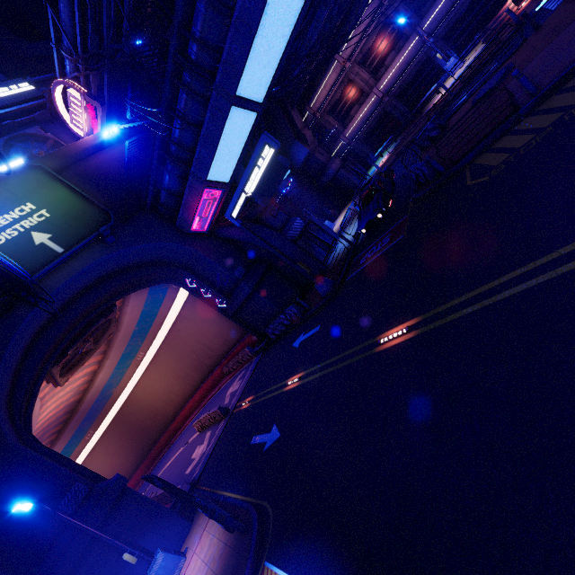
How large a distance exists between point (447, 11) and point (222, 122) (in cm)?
2207

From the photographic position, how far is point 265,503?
9117 millimetres

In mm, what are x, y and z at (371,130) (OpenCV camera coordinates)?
(8871, -16555, 30359)

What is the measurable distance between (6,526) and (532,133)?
2258cm

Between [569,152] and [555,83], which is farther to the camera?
[555,83]

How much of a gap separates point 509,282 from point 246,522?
10024 mm

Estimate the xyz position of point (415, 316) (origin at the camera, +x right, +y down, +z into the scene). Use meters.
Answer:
(3.71, 0.85, 8.33)

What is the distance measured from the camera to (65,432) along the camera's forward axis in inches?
1315

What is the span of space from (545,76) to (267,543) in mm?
17305

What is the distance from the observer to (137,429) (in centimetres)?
3706

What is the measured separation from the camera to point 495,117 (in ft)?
34.9

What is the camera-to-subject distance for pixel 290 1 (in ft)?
33.9

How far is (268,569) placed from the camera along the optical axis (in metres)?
7.19

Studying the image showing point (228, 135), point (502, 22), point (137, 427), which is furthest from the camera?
point (137, 427)

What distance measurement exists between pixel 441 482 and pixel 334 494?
292 cm

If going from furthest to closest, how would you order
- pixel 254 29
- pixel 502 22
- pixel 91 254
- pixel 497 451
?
pixel 502 22
pixel 91 254
pixel 254 29
pixel 497 451

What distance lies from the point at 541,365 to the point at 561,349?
0.37 m

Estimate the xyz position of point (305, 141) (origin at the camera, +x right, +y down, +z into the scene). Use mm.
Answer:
(1899, -15052, 29641)

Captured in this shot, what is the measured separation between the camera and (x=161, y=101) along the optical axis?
45.5 ft

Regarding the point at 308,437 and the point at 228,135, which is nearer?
the point at 308,437

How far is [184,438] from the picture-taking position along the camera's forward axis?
29641 millimetres

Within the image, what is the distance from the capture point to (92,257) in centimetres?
1653

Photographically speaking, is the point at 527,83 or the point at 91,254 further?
the point at 91,254
